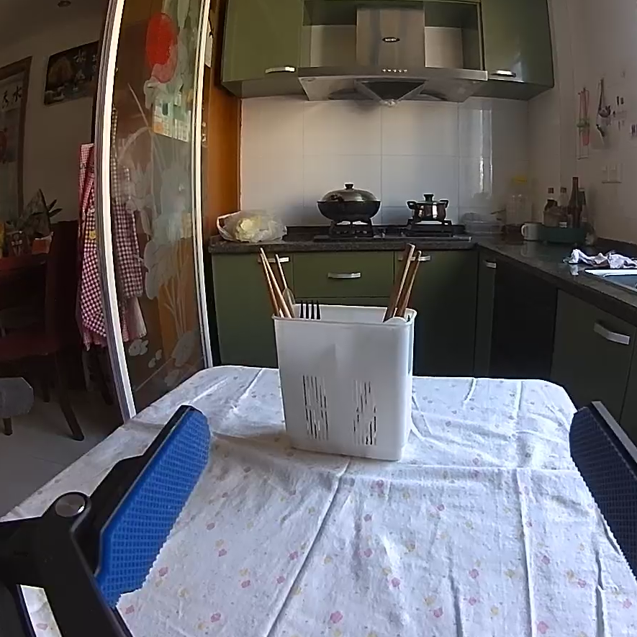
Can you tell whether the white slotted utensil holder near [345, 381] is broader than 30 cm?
no
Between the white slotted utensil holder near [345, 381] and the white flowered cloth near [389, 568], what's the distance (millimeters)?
The Euclidean distance from the white slotted utensil holder near [345, 381] to the white flowered cloth near [389, 568] measures 198 mm.
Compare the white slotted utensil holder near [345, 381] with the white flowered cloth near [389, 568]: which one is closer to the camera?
Of the white slotted utensil holder near [345, 381] and the white flowered cloth near [389, 568], the camera is closer to the white flowered cloth.
